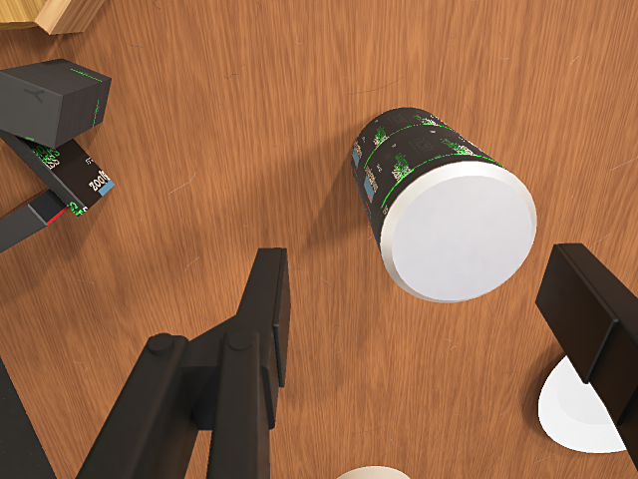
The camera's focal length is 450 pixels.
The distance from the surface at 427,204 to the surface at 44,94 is 7 in.
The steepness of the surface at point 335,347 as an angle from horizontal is 0 degrees.
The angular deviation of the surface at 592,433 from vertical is 65 degrees.
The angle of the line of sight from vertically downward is 27 degrees.
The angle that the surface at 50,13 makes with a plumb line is 90 degrees.
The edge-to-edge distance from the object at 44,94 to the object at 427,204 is 6 in.
